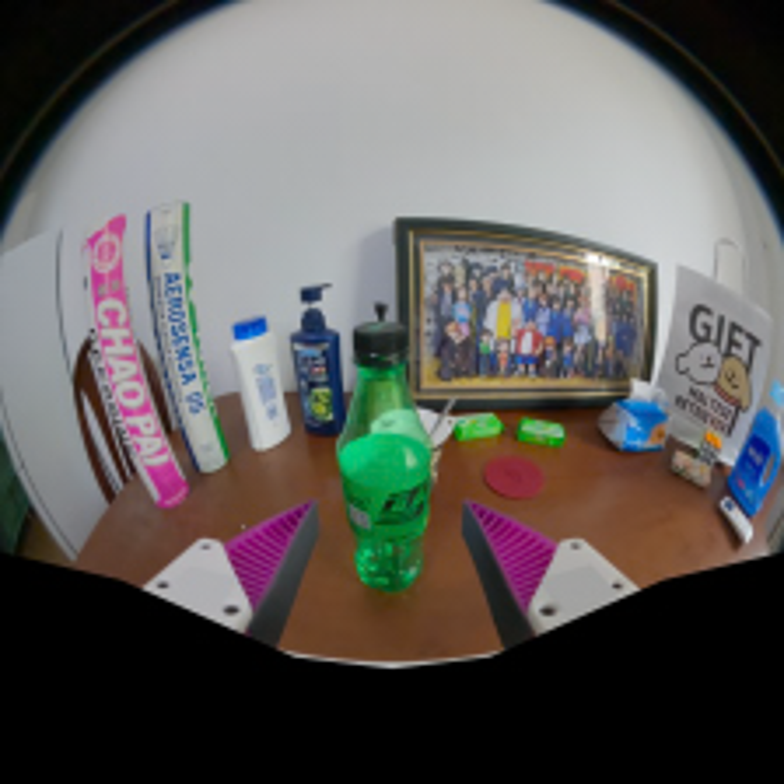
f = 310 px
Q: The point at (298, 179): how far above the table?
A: ~0.458 m
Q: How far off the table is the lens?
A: ~0.290 m
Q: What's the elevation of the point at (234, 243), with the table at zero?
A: ~0.342 m
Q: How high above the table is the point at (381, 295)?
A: ~0.203 m
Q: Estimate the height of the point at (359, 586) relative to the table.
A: ~0.000 m
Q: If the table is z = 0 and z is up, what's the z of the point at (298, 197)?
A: ~0.417 m
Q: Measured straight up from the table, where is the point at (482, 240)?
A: ~0.317 m
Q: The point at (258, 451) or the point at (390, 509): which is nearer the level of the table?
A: the point at (258, 451)
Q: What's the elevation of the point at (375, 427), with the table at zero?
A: ~0.192 m
